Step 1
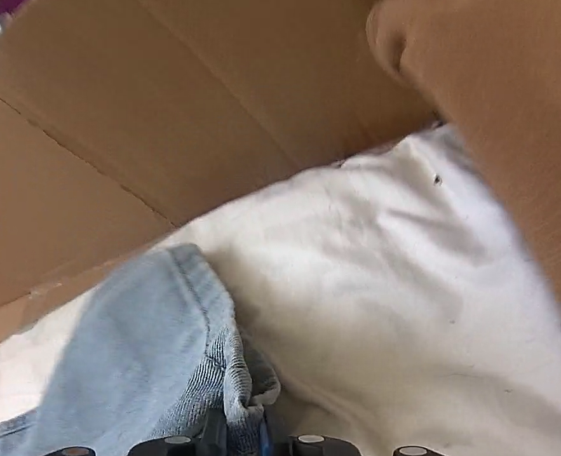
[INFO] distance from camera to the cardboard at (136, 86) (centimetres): 25.4
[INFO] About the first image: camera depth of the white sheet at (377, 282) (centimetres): 22.8
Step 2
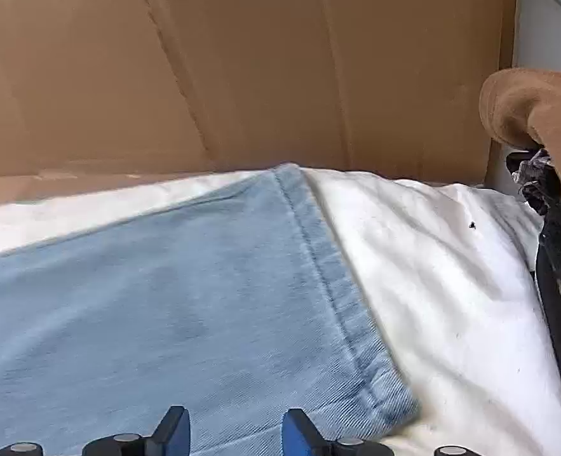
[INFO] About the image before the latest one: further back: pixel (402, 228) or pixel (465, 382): pixel (402, 228)
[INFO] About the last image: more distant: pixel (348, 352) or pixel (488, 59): pixel (488, 59)
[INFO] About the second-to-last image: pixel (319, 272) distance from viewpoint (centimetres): 25.0
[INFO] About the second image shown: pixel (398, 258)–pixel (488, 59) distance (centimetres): 14.2
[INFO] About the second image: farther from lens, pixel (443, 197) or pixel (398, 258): pixel (443, 197)
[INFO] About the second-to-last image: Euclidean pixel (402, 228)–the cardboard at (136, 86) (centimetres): 16.8
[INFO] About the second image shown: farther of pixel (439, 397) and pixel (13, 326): pixel (13, 326)
